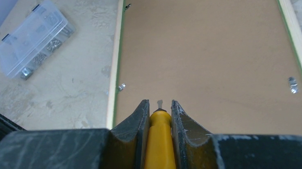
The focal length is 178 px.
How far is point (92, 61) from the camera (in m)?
0.408
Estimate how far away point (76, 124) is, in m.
0.362
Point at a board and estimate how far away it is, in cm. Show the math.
Location: (203, 47)
Edges: (120, 44), (298, 60)
Apparent span = sqrt((298 - 120)**2 + (60 - 44)**2) = 179 px
Physical span ~ 32.9 cm
Depth = focal length * physical span / apparent span = 178 * 32.9 / 179 = 32.7 cm
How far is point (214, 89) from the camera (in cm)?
29.6
